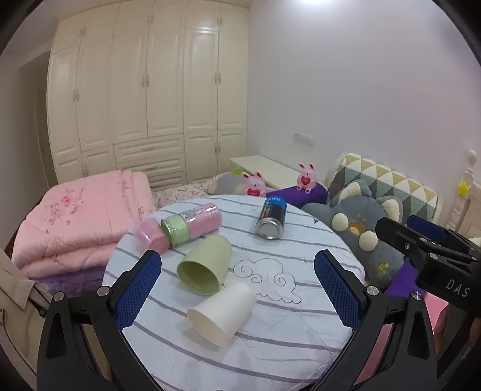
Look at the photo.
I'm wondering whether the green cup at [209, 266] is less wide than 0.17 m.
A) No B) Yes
B) Yes
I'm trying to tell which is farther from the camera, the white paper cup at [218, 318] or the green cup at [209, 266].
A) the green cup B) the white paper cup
A) the green cup
